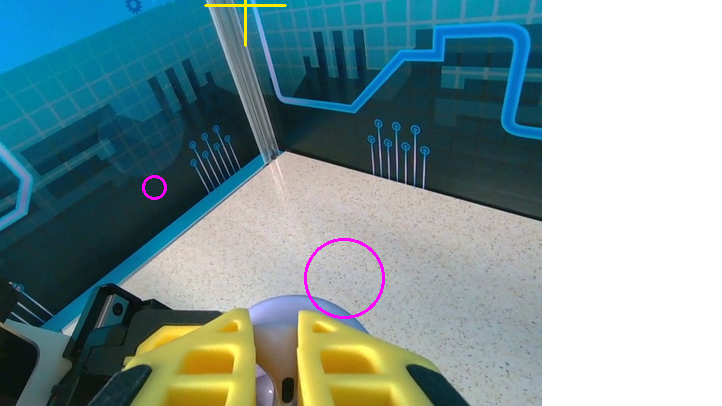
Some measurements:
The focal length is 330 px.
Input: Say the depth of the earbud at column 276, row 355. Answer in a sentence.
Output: In this image, the depth of the earbud at column 276, row 355 is roughly 8.7 centimetres.
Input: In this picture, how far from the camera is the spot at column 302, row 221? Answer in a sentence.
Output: The distance from the camera to the spot at column 302, row 221 comes out to 67.2 centimetres.
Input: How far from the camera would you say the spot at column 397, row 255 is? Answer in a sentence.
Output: The spot at column 397, row 255 is at a depth of 54.8 centimetres.
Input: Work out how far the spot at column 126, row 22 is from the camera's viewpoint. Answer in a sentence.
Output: The spot at column 126, row 22 is at a depth of 61.0 centimetres.
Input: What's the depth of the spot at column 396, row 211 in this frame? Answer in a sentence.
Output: The spot at column 396, row 211 appears at a camera distance of 62.2 centimetres.
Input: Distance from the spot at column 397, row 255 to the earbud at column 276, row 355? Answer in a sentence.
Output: The real-world distance between the earbud at column 276, row 355 and the spot at column 397, row 255 is approximately 50.7 centimetres.
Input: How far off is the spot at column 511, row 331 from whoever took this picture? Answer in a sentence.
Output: The range from the camera to the spot at column 511, row 331 is 41.6 centimetres.
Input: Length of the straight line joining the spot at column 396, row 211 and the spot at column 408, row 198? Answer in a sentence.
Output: Measured point to point, the spot at column 396, row 211 and the spot at column 408, row 198 are 4.4 centimetres apart.
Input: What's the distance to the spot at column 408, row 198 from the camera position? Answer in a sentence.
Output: The z-distance from the camera to the spot at column 408, row 198 is 64.0 centimetres.
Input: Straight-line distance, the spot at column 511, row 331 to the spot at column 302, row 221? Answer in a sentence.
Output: The 3D distance between the spot at column 511, row 331 and the spot at column 302, row 221 comes to 37.5 centimetres.
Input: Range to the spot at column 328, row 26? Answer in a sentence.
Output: The depth of the spot at column 328, row 26 is 58.6 centimetres.
